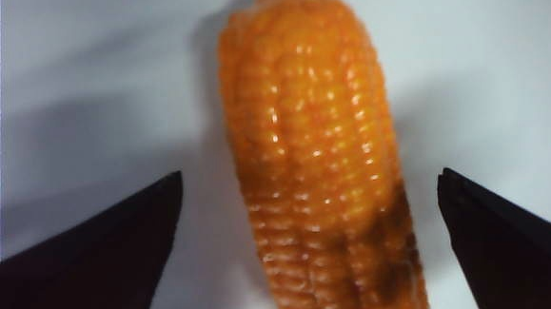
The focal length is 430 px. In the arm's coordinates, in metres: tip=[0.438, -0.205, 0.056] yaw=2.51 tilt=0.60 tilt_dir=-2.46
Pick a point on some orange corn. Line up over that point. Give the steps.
Orange corn: at (313, 183)
Spot straight below the gripper: (311, 184)
Offset right in the picture ≈ -0.001 m
Offset up in the picture ≈ 0.000 m
Picture right, in the arm's axes = (cos(yaw), sin(yaw)) = (cos(2.51), sin(2.51)) = (-0.807, 0.590)
Picture up, in the arm's axes = (-sin(yaw), cos(yaw)) = (-0.590, -0.807)
Move = offset right × picture right + offset up × picture up = -0.001 × (-0.807, 0.590) + 0.000 × (-0.590, -0.807) = (0.001, -0.001) m
Target = tip + move = (0.438, -0.205) + (0.001, -0.001) = (0.439, -0.206) m
Distance to move = √(0.001² + (-0.001)²) = 0.001 m
Lined up to begin with (within 0.02 m)? 0.001 < 0.02, so yes
